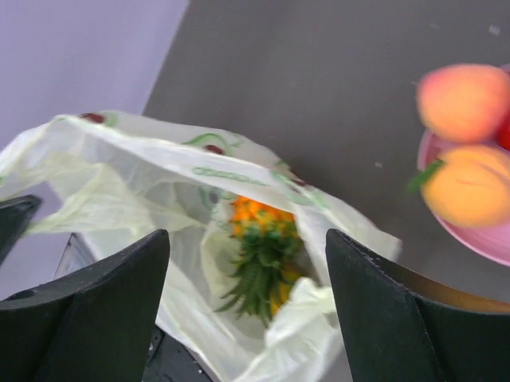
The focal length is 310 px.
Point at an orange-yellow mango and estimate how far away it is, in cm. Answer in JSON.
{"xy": [463, 99], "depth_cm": 26.4}
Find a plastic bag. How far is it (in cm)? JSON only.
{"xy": [128, 175], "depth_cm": 35.2}
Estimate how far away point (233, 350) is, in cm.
32.3
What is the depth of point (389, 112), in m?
0.388
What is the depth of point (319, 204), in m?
0.242
